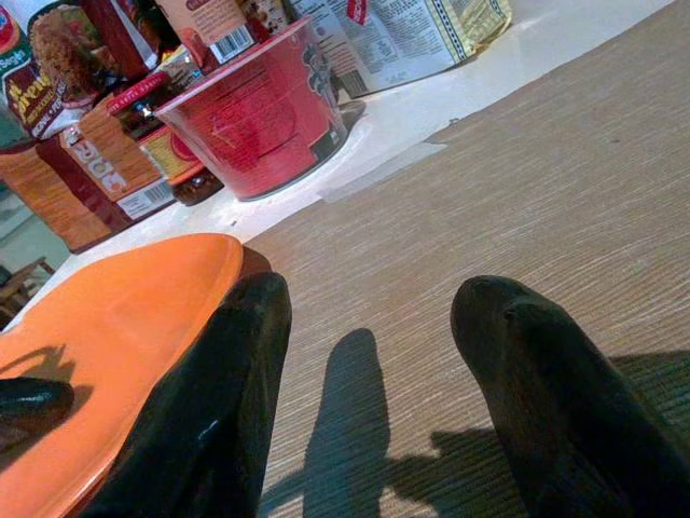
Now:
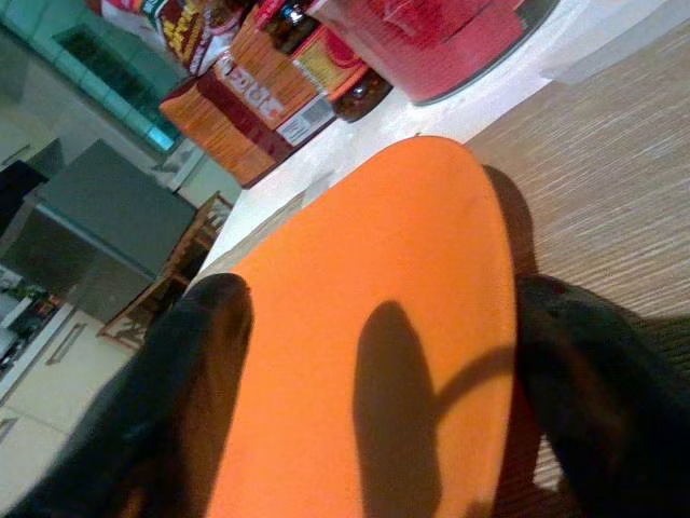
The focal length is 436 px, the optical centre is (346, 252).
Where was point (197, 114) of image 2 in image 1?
[32, 174]
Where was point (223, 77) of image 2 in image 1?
[68, 146]
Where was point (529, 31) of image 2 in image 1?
[320, 162]
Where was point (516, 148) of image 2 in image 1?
[289, 240]
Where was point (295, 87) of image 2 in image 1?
[140, 168]
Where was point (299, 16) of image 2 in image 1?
[149, 112]
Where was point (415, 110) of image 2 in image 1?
[238, 204]
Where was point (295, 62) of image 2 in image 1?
[142, 147]
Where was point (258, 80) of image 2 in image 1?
[104, 155]
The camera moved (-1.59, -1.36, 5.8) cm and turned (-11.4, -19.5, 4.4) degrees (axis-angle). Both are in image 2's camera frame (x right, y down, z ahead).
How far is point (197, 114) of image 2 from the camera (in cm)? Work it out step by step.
In image 1: (32, 174)
Lens distortion: small
With the camera's turn undone = (32, 174) rotated by (11.4, 19.5, -4.4) degrees = (203, 117)
Parallax in x = 203 - 197 = 6 px, too small to triangulate
Depth ≈ 42.3 cm
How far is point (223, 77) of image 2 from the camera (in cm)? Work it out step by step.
In image 1: (68, 146)
Lens distortion: small
With the camera's turn undone = (68, 146) rotated by (11.4, 19.5, -4.4) degrees = (226, 86)
Parallax in y = 86 - 77 = 9 px, too small to triangulate
Depth ≈ 38.5 cm
